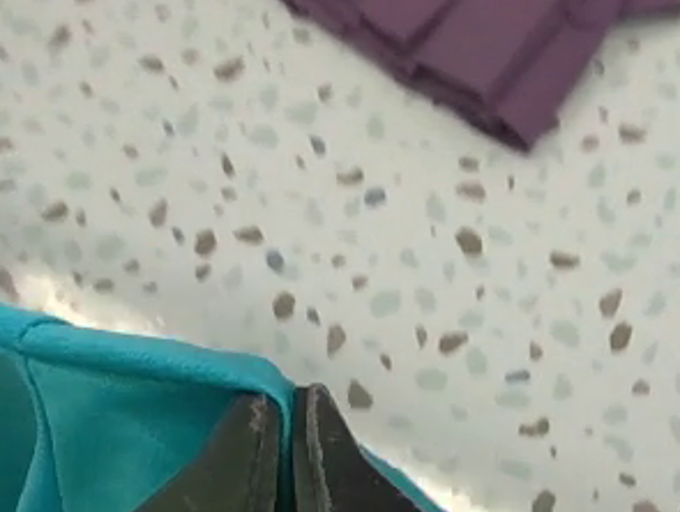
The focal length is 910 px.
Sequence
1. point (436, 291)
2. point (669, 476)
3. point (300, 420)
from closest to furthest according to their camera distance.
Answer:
point (300, 420), point (669, 476), point (436, 291)

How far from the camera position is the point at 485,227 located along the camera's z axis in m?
0.612

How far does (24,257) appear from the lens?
2.019 feet

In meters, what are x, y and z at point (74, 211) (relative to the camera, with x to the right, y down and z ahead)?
(-0.186, -0.031, 0.628)

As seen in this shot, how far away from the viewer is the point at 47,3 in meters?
0.697

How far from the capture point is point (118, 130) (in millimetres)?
651

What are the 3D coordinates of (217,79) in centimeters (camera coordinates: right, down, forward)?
(-9.0, -12.8, 66.4)

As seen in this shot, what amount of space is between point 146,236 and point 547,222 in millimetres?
270

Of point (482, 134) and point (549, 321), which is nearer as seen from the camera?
point (549, 321)

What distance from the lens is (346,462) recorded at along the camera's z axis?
103mm

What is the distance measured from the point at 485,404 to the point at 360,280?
0.114 meters

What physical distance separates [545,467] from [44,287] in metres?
0.346

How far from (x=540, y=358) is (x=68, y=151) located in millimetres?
358

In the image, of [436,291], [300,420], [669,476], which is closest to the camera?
[300,420]

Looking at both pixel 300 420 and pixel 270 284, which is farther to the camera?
pixel 270 284

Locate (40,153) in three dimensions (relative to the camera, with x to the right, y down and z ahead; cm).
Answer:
(-21.6, -7.4, 64.6)

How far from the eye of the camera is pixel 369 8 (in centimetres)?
64.4

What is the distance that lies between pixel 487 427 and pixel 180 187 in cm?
26.3

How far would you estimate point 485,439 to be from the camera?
1.829 ft

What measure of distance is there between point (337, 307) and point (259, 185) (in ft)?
0.345

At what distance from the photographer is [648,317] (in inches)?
22.98

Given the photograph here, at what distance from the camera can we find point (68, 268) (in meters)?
0.611

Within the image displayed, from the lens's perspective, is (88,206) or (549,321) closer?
(549,321)
